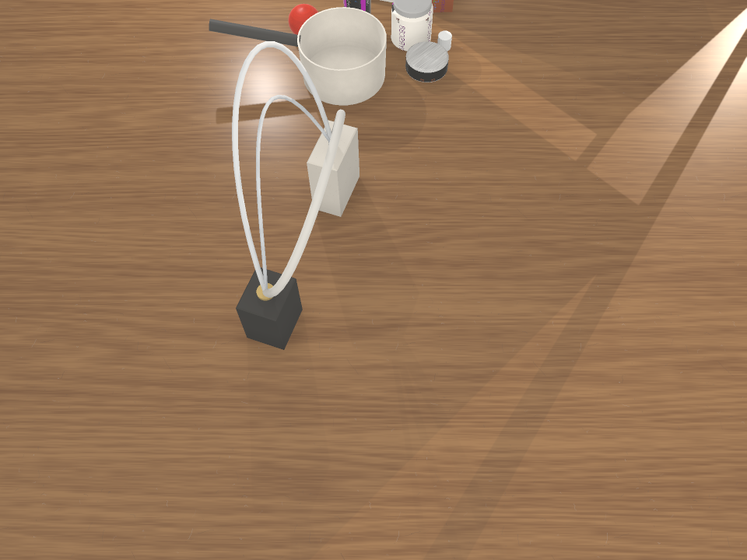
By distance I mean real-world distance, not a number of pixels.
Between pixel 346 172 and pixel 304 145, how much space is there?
0.176 meters

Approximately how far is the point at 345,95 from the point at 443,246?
37.2cm

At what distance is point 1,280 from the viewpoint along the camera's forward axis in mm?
1248

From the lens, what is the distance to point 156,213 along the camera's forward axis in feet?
4.304

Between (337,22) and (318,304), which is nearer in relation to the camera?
(318,304)

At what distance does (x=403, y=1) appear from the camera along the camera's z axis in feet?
4.690

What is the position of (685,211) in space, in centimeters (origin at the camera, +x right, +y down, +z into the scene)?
(55.7, -12.1, 130.3)

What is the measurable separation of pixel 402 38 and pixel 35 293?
2.768 feet

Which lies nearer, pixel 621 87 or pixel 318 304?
pixel 318 304

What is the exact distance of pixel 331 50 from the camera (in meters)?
1.500

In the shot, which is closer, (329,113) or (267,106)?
(267,106)

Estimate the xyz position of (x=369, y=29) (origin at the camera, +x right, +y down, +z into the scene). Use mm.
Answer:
(-7, -498, 1449)

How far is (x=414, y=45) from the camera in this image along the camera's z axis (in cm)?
146.2

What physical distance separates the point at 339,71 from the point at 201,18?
1.333 feet

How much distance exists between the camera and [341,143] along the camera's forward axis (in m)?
1.213

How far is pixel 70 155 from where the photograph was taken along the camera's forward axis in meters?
1.378

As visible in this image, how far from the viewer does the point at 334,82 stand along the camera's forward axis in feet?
4.518
